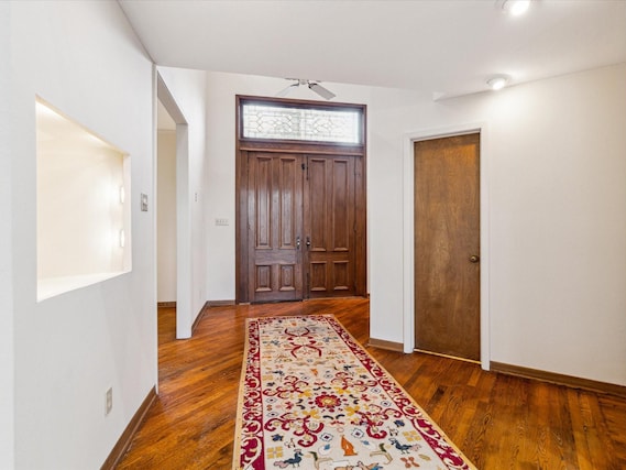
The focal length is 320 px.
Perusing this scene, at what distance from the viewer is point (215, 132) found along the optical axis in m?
5.00

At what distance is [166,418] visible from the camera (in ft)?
6.61

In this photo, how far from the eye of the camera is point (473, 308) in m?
2.90

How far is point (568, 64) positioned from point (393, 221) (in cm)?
178

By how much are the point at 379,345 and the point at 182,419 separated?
1975 mm

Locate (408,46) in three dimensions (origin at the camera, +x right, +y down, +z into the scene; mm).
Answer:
(620, -1215, 2057)

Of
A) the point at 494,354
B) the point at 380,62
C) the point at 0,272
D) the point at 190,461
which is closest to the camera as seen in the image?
the point at 0,272

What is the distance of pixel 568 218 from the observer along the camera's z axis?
245cm

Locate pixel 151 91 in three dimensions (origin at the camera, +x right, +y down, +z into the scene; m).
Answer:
(-1.12, -0.99, 2.24)

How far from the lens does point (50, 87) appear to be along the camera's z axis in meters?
1.10

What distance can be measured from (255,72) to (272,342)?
8.28ft

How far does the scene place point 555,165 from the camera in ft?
8.18

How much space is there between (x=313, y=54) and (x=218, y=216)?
3.36m

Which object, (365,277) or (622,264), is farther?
(365,277)

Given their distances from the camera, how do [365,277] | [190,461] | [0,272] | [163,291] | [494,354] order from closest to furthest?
[0,272], [190,461], [494,354], [163,291], [365,277]

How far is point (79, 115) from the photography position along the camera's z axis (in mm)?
1288

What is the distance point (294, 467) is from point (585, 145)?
2922 mm

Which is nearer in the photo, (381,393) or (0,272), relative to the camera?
(0,272)

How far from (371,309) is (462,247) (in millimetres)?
1105

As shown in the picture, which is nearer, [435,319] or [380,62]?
[380,62]

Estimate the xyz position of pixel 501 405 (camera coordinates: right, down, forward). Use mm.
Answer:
(1276, 1156, 2147)

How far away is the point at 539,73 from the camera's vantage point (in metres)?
2.43

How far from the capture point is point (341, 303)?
5.18m
